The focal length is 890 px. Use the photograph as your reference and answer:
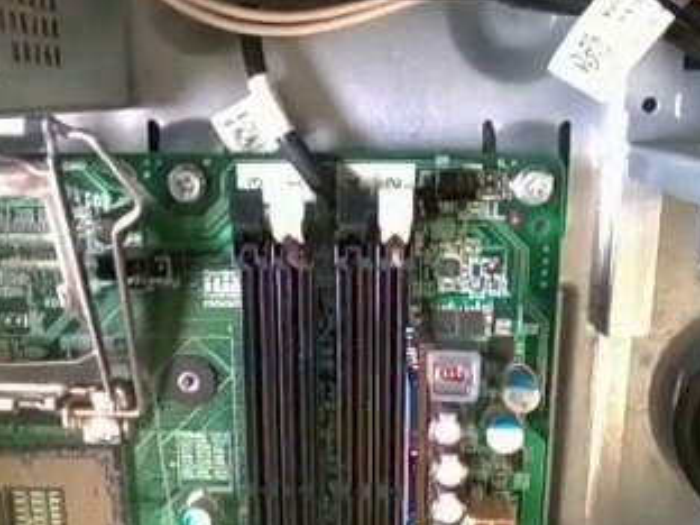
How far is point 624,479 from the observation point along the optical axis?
211 mm

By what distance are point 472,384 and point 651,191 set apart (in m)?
0.056

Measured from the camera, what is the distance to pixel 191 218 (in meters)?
0.190

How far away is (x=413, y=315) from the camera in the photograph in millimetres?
188

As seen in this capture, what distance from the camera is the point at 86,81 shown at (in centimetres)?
16.7

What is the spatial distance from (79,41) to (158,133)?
3.4 centimetres

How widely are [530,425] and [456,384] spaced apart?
22 millimetres

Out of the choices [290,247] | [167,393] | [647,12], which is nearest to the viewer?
[647,12]

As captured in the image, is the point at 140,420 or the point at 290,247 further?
the point at 140,420

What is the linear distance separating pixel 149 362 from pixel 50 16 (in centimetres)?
7.7

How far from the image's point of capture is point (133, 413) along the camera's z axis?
0.194m

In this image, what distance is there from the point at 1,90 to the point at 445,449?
11.1cm

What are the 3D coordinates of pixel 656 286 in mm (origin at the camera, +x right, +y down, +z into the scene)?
(70, 6, 203)

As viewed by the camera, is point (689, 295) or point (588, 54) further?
point (689, 295)

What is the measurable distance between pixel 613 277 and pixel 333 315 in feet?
0.202

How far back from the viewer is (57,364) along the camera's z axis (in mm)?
188

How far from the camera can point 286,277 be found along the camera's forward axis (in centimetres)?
18.5

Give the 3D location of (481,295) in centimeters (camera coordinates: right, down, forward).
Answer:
(2.8, 0.7, 19.0)

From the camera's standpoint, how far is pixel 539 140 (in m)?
0.192

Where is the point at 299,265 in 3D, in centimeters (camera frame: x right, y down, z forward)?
(-1.0, 0.1, 18.1)

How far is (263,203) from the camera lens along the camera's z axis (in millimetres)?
172

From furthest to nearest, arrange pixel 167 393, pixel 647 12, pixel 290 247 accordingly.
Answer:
pixel 167 393 → pixel 290 247 → pixel 647 12

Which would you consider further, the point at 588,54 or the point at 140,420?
the point at 140,420
